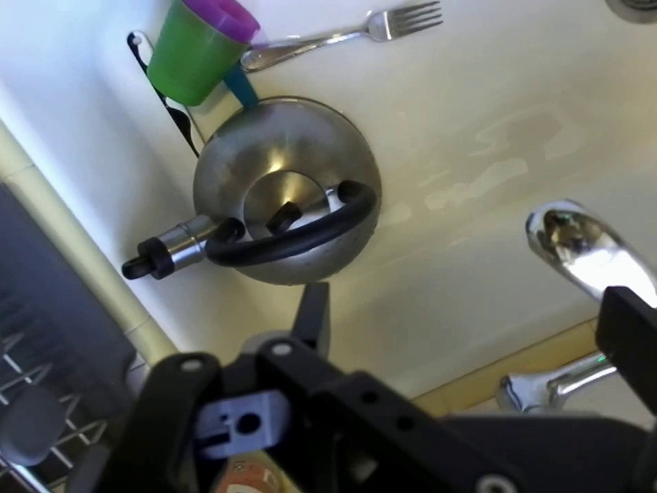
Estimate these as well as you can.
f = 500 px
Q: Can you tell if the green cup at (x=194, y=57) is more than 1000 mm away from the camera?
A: No
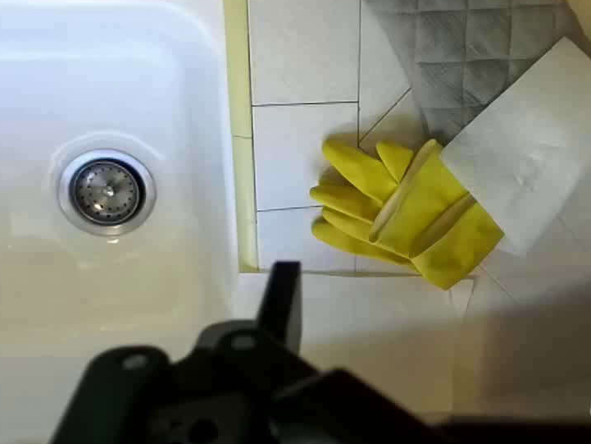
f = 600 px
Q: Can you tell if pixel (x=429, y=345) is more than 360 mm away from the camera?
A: Yes
